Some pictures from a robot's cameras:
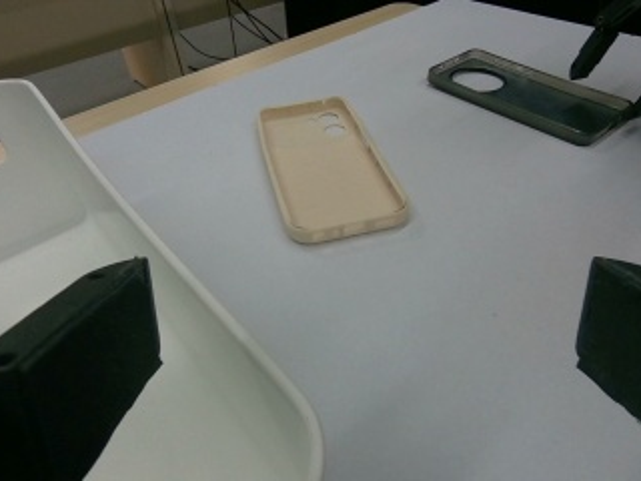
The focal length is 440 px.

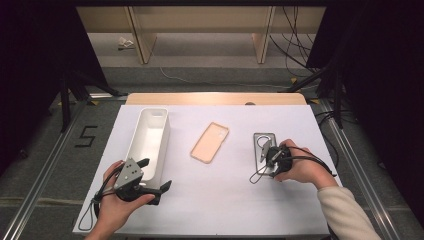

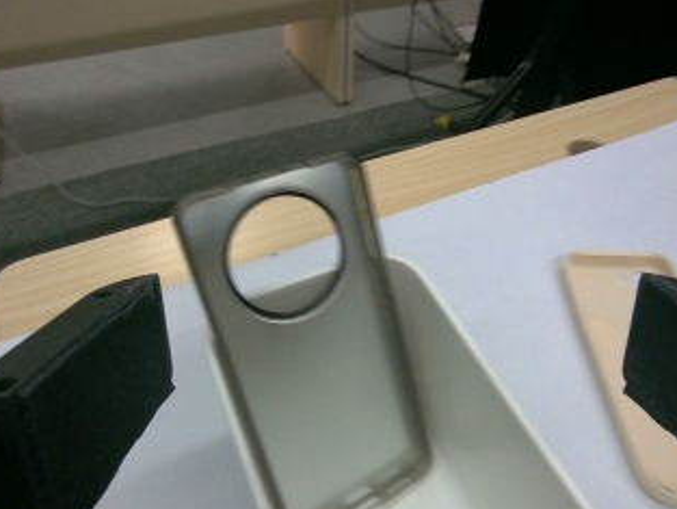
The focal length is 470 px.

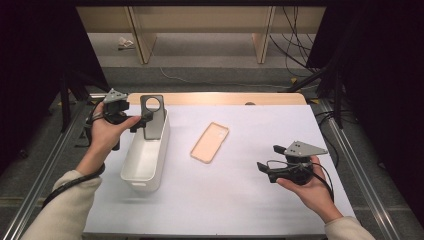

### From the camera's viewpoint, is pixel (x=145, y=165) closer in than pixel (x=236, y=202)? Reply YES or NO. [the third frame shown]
NO.

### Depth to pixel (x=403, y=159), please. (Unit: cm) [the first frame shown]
~33.5 cm.

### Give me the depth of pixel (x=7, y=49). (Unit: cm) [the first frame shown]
~137.5 cm.

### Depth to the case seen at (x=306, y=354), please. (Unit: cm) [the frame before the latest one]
~20.6 cm.

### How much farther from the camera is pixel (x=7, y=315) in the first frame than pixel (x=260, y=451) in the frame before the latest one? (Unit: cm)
3.9 cm.

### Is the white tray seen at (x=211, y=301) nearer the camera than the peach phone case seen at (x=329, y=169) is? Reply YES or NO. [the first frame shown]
YES.

